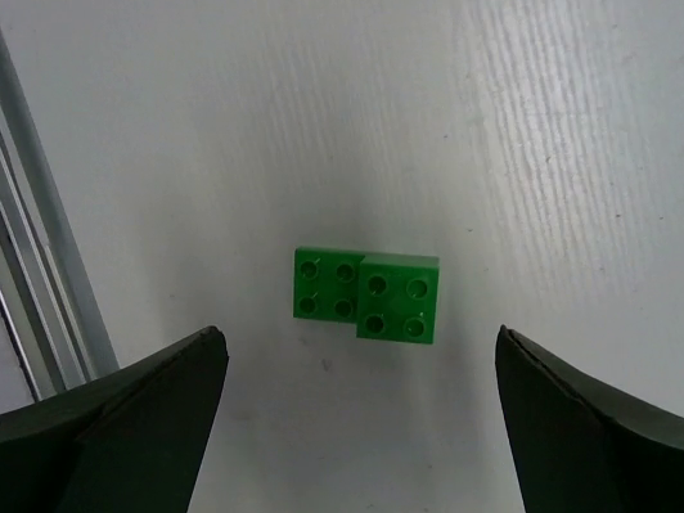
(1) In the direction the gripper is pointing, how far off is the square green brick at (399, 283)? Use centimetres.
Solution: roughly 4.3 cm
(2) Which way should I jog the tool to line it up with the square green brick at (399, 283), left or right?
Solution: right
